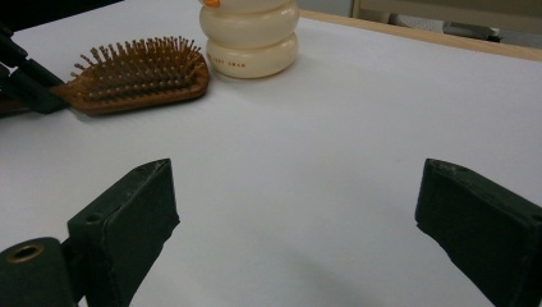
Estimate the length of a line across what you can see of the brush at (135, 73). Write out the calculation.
Actual span: about 14.9 cm
Edges: (51, 88), (205, 62)
Span in pixels = sqrt((205 - 51)^2 + (88 - 62)^2) = 156 px
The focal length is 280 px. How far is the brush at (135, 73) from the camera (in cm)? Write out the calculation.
Depth = focal length * actual span / span in pixels = 280 * 14.9 / 156 = 26.7 cm
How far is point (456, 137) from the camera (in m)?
0.21
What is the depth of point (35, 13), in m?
1.11
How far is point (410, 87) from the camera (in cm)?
26.6
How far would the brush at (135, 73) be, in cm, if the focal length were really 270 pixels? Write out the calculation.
Depth = focal length * actual span / span in pixels = 270 * 14.9 / 156 = 25.8 cm
